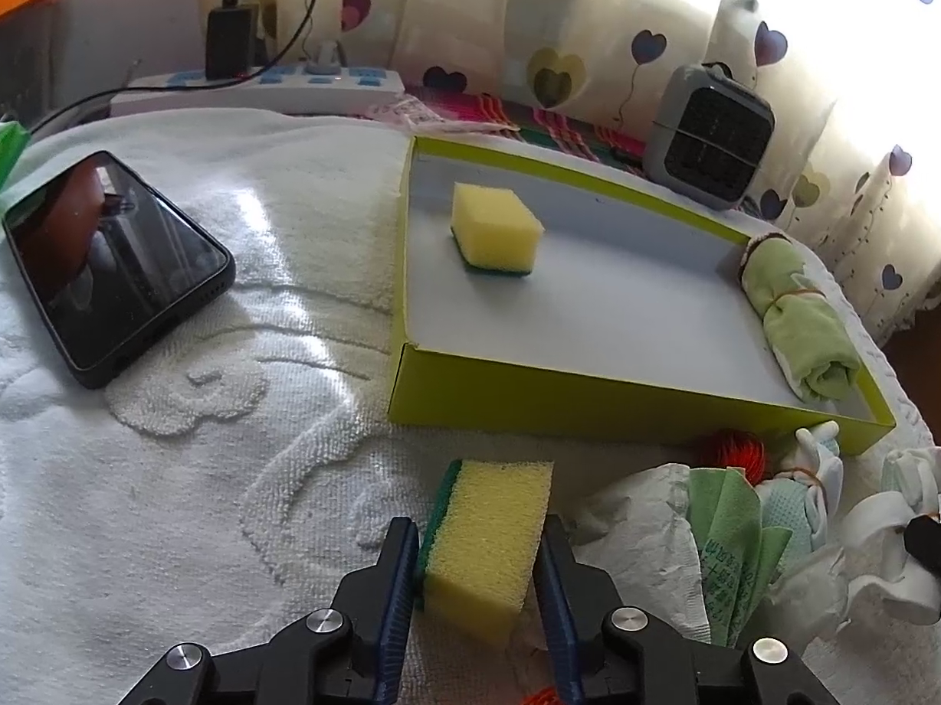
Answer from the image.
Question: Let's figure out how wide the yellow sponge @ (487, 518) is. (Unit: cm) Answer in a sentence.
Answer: The yellow sponge @ (487, 518) is roughly 2.5 centimetres across.

